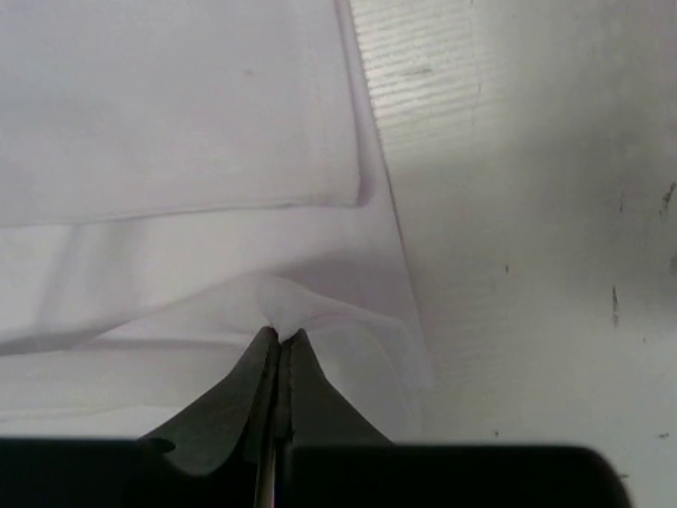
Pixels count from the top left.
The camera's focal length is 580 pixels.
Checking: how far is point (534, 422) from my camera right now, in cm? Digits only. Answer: 22.2
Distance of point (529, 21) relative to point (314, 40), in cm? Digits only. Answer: 7.2
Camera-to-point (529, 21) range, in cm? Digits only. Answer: 19.8
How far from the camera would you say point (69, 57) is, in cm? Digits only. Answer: 20.6
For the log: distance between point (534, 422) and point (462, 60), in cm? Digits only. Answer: 13.7
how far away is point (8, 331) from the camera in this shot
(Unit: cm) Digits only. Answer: 22.7
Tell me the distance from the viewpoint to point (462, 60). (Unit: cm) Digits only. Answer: 20.1
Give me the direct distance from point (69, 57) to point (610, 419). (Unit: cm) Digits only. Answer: 24.3
